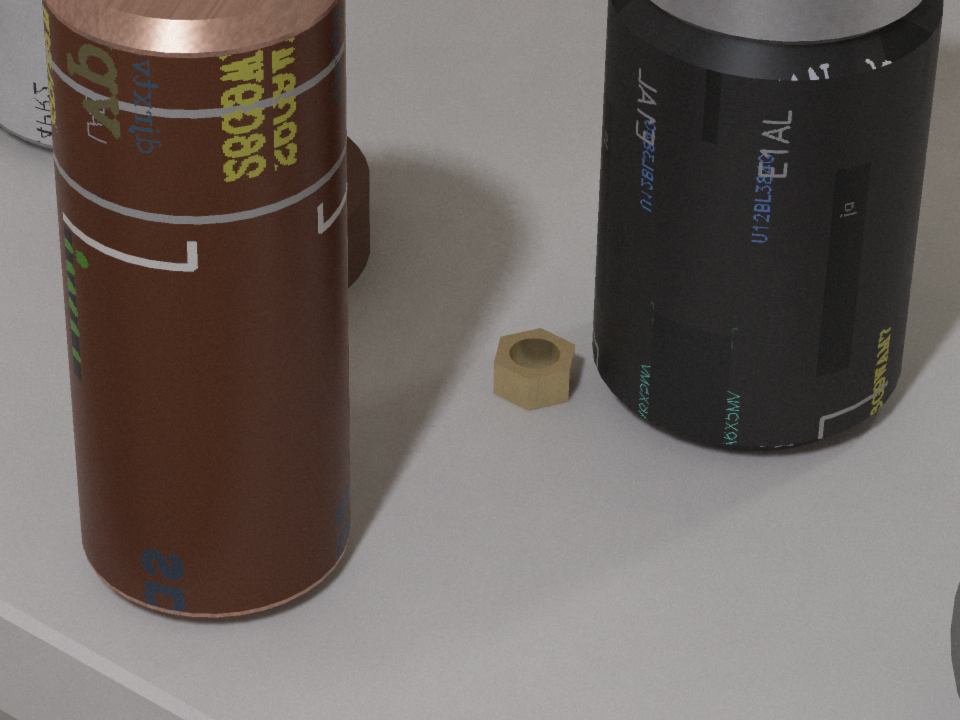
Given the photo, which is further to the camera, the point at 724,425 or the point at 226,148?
the point at 724,425

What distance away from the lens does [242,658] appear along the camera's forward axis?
0.620 m

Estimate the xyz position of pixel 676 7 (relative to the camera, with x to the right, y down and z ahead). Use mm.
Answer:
(37, -67, 616)

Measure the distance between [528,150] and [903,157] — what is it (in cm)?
14.6

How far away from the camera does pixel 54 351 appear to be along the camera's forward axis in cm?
69.7

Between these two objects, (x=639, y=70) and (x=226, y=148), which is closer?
(x=226, y=148)

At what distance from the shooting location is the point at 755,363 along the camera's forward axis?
0.653m

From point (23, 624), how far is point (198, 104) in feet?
0.417

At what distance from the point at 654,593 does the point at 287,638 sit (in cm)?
7.3

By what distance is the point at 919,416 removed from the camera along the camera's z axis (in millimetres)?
684

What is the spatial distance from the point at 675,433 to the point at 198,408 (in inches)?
4.80

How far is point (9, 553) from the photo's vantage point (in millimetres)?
643

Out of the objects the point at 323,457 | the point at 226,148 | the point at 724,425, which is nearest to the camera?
the point at 226,148

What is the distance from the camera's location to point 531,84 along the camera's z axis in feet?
2.583

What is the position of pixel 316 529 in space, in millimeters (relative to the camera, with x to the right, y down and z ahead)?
(-31, 32, 623)

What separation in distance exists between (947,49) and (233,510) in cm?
27.5

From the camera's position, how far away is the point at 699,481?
0.665 meters

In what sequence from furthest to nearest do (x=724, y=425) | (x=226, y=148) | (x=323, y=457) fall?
(x=724, y=425)
(x=323, y=457)
(x=226, y=148)

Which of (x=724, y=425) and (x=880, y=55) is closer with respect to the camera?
(x=880, y=55)

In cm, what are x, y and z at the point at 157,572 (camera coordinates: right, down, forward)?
(-6.1, 4.0, 61.8)

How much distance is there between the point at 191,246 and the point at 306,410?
4.7 centimetres

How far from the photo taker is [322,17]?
55.9 centimetres

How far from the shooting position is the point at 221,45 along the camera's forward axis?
1.800 ft
